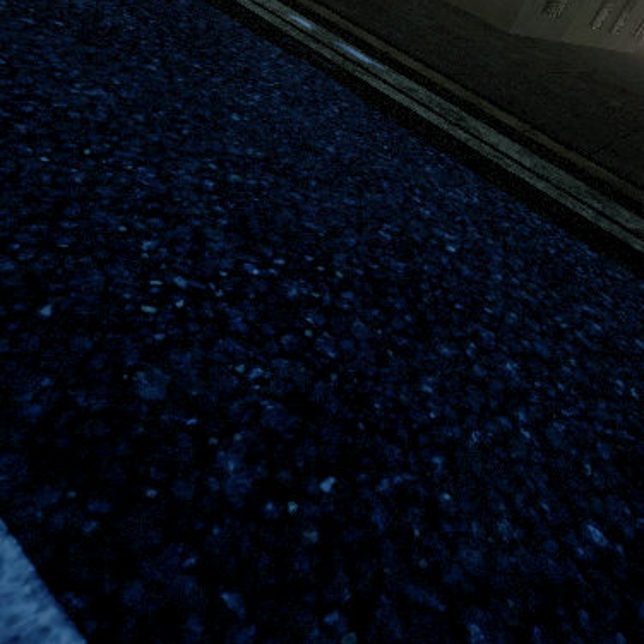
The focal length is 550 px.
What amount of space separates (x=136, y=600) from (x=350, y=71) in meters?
3.18

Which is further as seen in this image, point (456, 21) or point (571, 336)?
point (456, 21)

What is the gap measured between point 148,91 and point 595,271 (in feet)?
6.59

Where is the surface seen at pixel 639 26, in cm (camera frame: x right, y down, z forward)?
(926, -858, 1432)

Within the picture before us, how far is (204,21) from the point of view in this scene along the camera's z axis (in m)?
3.03

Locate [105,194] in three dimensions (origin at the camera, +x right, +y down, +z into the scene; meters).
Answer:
(-0.60, -0.37, 1.54)

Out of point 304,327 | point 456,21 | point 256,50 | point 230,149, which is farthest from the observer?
point 456,21

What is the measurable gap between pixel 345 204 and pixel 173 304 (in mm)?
871

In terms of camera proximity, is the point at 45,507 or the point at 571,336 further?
the point at 571,336

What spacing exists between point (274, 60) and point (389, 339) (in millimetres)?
2146

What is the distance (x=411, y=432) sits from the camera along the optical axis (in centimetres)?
129

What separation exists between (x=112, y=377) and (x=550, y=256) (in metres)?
1.83

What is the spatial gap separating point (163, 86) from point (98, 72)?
0.24 m

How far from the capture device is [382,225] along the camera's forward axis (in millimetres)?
1957

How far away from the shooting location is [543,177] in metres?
3.05

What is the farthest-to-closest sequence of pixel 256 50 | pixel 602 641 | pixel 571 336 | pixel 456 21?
pixel 456 21 > pixel 256 50 > pixel 571 336 > pixel 602 641

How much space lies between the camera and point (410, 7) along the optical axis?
6.09 metres

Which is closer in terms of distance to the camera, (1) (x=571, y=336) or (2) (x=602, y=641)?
(2) (x=602, y=641)

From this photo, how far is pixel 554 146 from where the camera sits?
3.59 meters

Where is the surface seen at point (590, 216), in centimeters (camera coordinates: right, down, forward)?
(145, -57, 282)

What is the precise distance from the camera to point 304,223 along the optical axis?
1.78 m

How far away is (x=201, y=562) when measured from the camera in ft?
3.10

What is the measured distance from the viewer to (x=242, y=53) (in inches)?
112
